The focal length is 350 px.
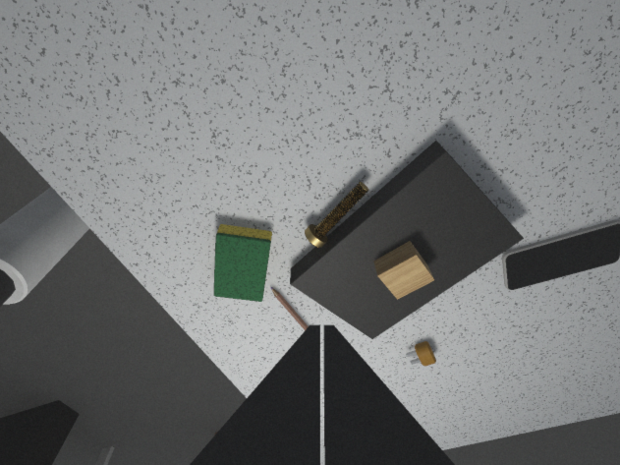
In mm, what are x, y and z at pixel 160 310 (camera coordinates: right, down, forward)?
(-745, 389, 1753)

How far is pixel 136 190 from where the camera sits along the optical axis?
0.420 m

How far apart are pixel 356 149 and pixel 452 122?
0.350 feet

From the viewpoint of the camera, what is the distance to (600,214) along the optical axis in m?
0.449

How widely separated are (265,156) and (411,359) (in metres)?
0.428

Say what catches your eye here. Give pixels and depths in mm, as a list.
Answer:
- pencil [289, 309]: 519 mm
- block [403, 270]: 413 mm
- bolt [334, 215]: 420 mm
- box [397, 218]: 407 mm
- charger [422, 354]: 558 mm
- phone [563, 255]: 473 mm

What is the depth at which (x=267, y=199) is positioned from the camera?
0.429 metres

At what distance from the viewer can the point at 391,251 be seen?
1.418ft

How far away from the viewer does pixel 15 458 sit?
189.4 cm

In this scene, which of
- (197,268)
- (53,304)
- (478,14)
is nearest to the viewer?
(478,14)

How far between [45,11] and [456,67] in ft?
1.272

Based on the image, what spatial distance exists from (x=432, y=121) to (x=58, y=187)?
43.5 centimetres

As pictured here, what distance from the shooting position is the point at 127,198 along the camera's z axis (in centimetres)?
42.5

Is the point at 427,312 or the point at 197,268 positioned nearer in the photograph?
the point at 197,268

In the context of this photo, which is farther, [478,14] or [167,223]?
[167,223]

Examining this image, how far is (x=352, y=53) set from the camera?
1.129 feet

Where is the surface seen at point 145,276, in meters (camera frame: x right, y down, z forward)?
(-0.230, 0.062, 0.492)

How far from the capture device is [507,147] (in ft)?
1.308
